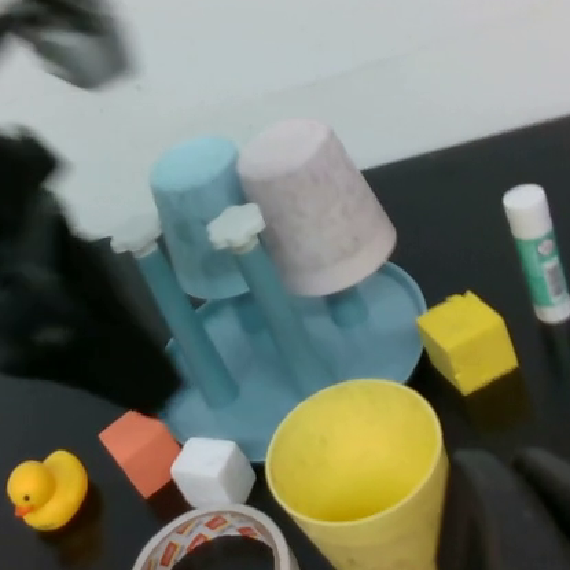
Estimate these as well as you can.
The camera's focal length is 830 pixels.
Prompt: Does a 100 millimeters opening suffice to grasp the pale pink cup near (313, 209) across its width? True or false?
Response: true

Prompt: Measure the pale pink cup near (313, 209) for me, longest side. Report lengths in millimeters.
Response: 94 millimeters

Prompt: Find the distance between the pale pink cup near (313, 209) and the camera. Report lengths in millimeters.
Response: 418 millimeters

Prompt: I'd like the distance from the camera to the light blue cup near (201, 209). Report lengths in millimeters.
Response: 433 millimeters

